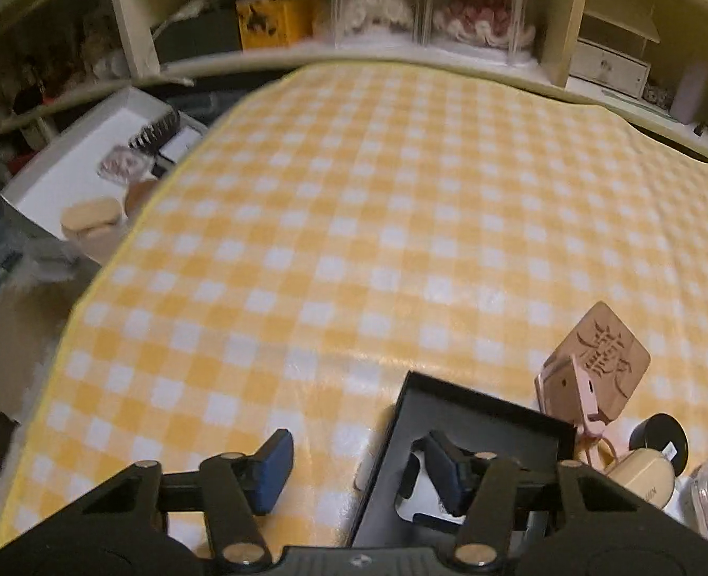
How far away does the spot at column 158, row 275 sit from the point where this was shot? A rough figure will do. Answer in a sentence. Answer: Measured from the camera, the spot at column 158, row 275 is 249 mm away.
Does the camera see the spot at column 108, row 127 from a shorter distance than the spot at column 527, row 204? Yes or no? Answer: no
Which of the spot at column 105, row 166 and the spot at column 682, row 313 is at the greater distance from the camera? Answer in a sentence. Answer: Comparing the spot at column 105, row 166 with the spot at column 682, row 313, the object at greater depth is the spot at column 105, row 166.
